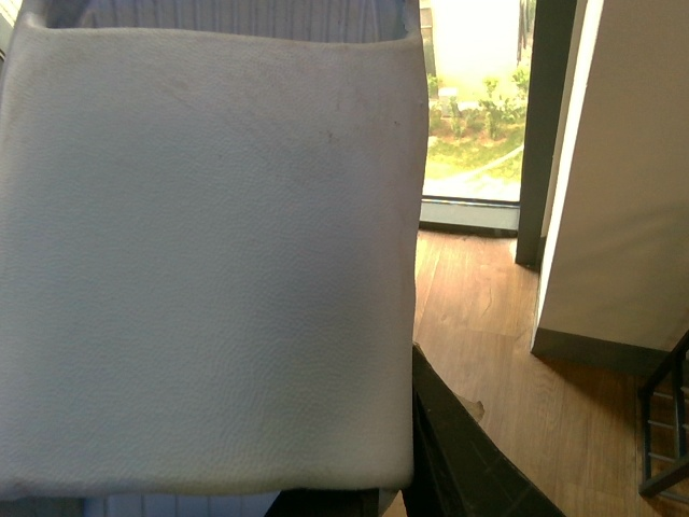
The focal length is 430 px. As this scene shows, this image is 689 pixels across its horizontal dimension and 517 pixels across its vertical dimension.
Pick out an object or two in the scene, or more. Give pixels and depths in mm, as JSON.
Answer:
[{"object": "pale blue slide", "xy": [205, 259], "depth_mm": 63}]

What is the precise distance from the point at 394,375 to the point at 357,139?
0.04 metres

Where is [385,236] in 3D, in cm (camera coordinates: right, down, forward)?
(0.7, -0.4, 7.1)

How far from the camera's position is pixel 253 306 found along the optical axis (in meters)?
0.06

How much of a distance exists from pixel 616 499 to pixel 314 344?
824mm

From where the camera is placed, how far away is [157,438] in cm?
6.0

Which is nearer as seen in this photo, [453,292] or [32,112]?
[32,112]

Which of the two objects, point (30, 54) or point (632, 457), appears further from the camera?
point (632, 457)

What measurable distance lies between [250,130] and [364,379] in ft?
0.14

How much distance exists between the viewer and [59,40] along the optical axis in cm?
6.7

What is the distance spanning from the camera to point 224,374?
62 mm

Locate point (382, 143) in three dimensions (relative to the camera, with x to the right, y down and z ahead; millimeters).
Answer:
(6, -20, 72)

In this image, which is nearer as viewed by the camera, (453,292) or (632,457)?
(632,457)

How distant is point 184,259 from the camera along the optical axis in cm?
6.3

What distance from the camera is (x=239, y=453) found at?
0.197 ft

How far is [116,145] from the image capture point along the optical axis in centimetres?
6.4

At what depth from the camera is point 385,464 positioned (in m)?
0.06

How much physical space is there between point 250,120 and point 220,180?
10mm
